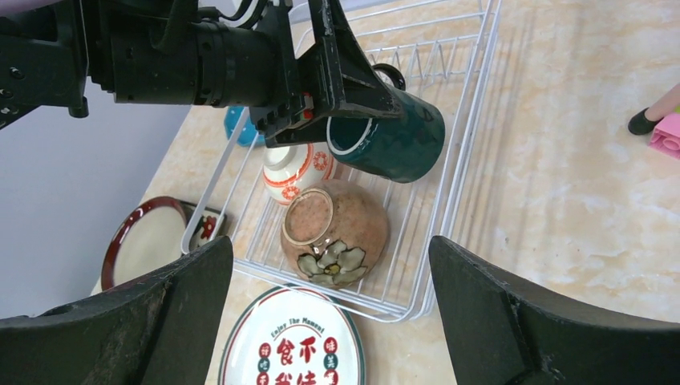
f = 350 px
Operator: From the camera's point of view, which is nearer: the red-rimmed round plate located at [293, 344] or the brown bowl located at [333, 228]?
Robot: brown bowl
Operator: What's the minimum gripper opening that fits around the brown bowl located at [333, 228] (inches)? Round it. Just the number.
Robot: 4
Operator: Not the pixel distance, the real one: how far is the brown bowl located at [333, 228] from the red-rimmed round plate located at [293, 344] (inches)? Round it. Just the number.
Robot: 6
